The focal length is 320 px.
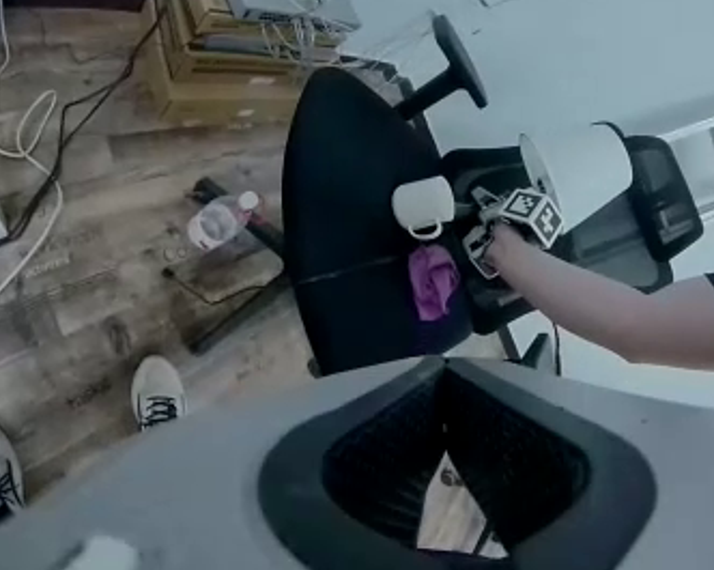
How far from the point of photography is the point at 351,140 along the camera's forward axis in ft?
1.581

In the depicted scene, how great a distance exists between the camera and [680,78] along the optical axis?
27.58 inches

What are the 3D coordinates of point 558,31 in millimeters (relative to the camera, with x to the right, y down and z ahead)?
(795, -1021, 890)

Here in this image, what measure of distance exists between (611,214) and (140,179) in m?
1.194

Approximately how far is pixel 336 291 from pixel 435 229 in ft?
0.706

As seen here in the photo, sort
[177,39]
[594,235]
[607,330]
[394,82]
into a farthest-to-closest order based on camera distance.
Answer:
[394,82] → [594,235] → [177,39] → [607,330]

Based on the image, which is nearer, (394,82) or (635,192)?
(635,192)

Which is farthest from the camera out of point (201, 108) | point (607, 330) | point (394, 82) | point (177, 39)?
point (394, 82)

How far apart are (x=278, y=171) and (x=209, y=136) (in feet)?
0.769

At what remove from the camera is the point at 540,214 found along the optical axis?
433mm

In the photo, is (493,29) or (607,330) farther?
(493,29)

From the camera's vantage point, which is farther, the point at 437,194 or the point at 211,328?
the point at 211,328

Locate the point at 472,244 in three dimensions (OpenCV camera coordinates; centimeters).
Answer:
(19.7, -6.6, 53.7)

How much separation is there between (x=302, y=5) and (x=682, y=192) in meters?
1.110

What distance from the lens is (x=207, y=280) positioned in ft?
2.700

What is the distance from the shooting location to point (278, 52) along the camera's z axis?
0.725 m

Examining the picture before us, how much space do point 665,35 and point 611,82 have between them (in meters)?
0.316

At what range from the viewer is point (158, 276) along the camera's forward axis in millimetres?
742

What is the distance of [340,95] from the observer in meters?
0.463

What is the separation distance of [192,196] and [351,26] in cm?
64.9

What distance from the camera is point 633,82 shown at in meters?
0.828

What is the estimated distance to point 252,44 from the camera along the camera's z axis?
66.2 centimetres

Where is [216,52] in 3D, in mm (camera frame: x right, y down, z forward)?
(-363, -514, 637)
